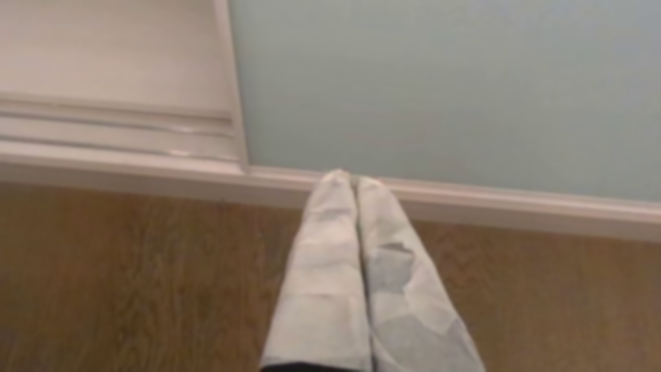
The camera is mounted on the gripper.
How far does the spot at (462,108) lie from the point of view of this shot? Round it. Close to 60 cm.
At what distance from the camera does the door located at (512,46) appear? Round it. Approximately 52 cm.
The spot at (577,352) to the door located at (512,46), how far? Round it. About 47 cm.
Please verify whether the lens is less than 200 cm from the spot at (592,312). yes
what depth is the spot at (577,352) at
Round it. Close to 75 cm.
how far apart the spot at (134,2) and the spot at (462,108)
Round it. 60 cm or so.
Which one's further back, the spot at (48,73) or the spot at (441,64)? The spot at (48,73) sits farther back.
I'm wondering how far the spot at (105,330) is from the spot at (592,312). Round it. Roughly 70 cm.
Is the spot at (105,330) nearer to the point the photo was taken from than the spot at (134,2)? yes
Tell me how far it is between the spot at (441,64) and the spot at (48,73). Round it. ~62 cm
